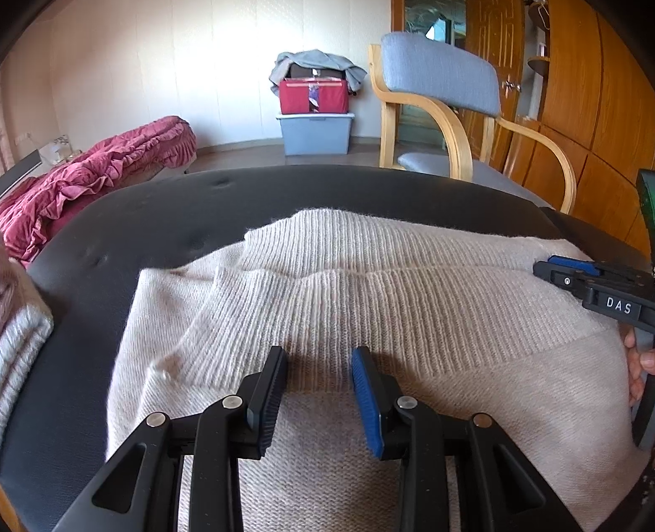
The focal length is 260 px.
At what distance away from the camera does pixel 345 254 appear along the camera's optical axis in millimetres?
163

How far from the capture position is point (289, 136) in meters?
1.81

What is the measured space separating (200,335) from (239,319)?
0.078 feet

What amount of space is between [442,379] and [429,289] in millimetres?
53

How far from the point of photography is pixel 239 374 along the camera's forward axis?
0.11 metres

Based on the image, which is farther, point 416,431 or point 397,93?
point 397,93

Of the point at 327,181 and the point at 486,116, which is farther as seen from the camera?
the point at 486,116

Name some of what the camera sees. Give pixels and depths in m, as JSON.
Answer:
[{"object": "cream ribbed sweater", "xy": [366, 294], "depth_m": 0.137}, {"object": "dark table", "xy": [165, 218], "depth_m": 0.256}]

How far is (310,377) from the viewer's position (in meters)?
0.11

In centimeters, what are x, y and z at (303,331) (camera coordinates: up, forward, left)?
(-3.2, 12.5, 1.2)

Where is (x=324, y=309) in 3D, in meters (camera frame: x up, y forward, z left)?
(-0.022, 0.132, 0.001)

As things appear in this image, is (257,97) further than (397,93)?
Yes

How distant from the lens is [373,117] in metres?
2.02

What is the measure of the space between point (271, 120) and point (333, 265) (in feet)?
7.58

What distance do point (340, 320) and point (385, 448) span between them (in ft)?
0.24

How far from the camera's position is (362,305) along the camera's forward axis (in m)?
0.13

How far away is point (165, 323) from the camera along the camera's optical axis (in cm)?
13.0

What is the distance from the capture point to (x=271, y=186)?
30.1 cm
